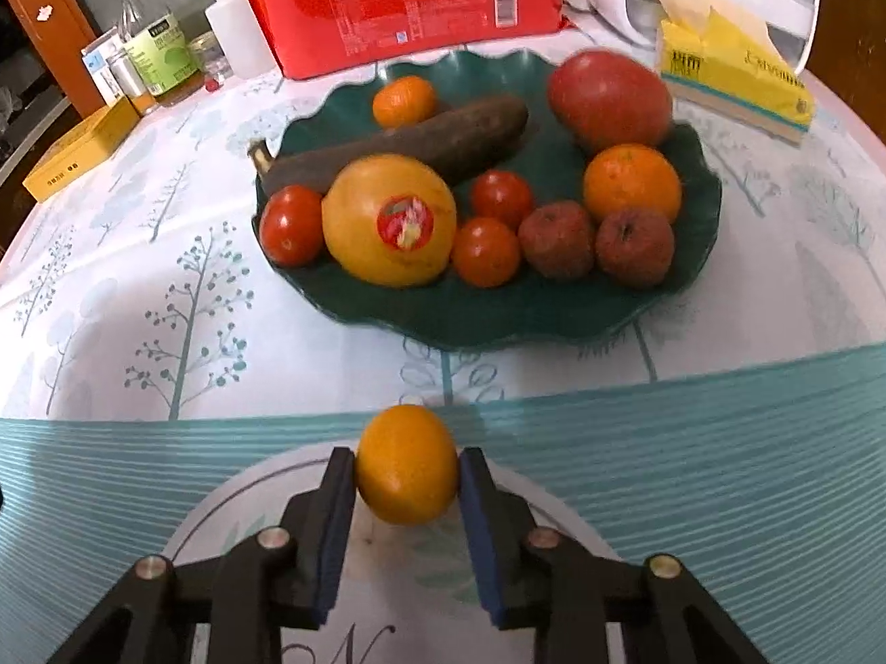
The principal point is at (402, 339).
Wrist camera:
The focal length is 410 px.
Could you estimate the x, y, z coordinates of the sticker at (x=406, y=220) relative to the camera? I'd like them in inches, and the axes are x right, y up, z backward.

0.0, 1.8, -5.5

